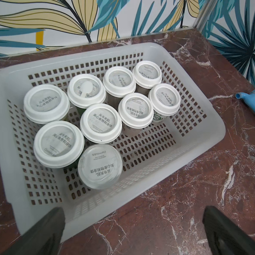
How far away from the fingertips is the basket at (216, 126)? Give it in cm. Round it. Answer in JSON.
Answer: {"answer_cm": 25}
